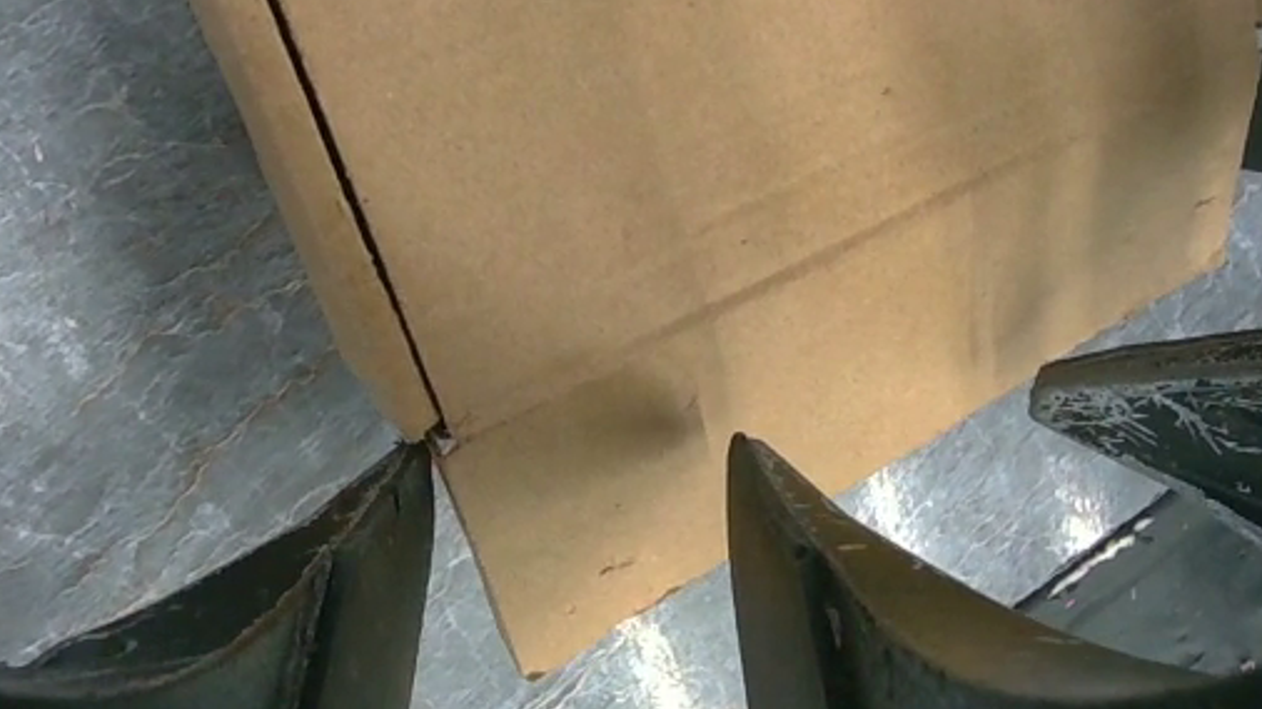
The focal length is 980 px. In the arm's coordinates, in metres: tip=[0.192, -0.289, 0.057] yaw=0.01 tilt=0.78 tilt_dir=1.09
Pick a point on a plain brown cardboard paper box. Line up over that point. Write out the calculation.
Plain brown cardboard paper box: pixel (702, 91)
Going straight down, the gripper lands at: (576, 469)
Gap right in the image ≈ 0.016 m
Gap up in the image ≈ 0.056 m
Image right, in the arm's axes = (cos(yaw), sin(yaw)) = (cos(0.01), sin(0.01)) = (1.000, 0.010)
Image up, in the arm's axes = (-sin(yaw), cos(yaw)) = (-0.010, 1.000)
Move = gap right × image right + gap up × image up = 0.016 × (1.000, 0.010) + 0.056 × (-0.010, 1.000) = (0.015, 0.056) m
Target = tip + move = (0.192, -0.289) + (0.015, 0.056) = (0.207, -0.233) m
Distance to move = √(0.015² + 0.056²) = 0.058 m
Lined up to begin with (within 0.02 m)? 0.058 ≥ 0.02, so no
